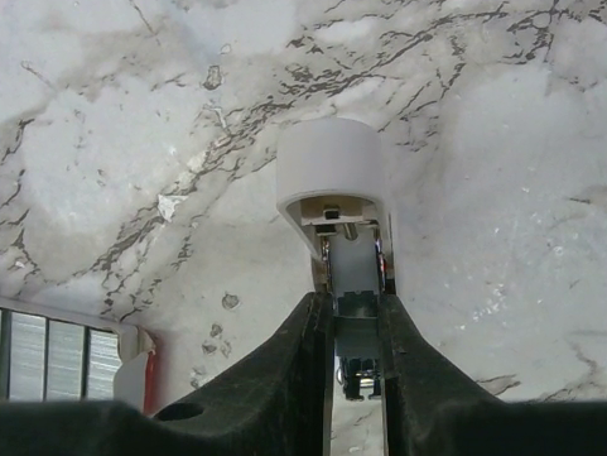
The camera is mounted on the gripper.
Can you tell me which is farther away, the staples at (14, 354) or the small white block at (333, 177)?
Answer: the staples
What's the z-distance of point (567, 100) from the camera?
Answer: 6 inches
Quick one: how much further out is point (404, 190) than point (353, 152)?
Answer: 3 inches
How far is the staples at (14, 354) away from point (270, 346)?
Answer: 5 inches
